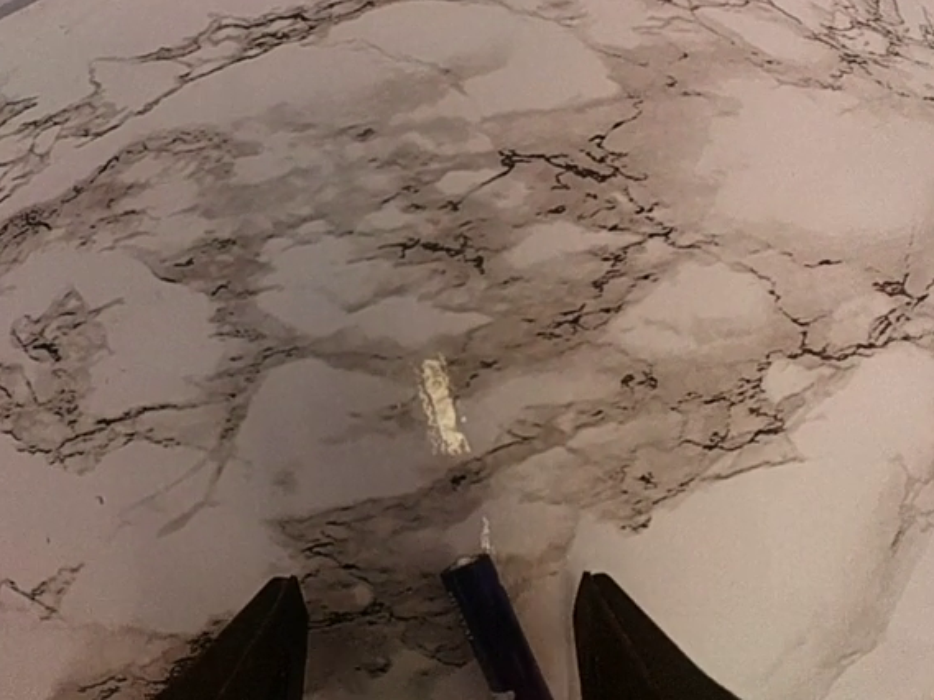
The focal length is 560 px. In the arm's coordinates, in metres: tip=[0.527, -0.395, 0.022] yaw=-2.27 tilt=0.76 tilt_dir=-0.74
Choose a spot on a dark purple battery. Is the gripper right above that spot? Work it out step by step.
Dark purple battery: pixel (502, 651)
Where the gripper would land: (439, 599)
Error right in the image: about 0.011 m
Error up in the image: about -0.010 m
Image right, in the arm's axes = (cos(yaw), sin(yaw)) = (cos(-2.27), sin(-2.27)) = (-0.644, -0.765)
Image up, in the arm's axes = (-sin(yaw), cos(yaw)) = (0.765, -0.644)
Move = error right * image right + error up * image up = 0.011 * (-0.644, -0.765) + (-0.010) * (0.765, -0.644) = (-0.015, -0.002) m
Goal = tip + move = (0.527, -0.395) + (-0.015, -0.002) = (0.512, -0.397) m
Length of the move = sqrt((-0.015)^2 + (-0.002)^2) = 0.015 m
Lined up (within 0.02 m)? 0.015 < 0.02, so yes
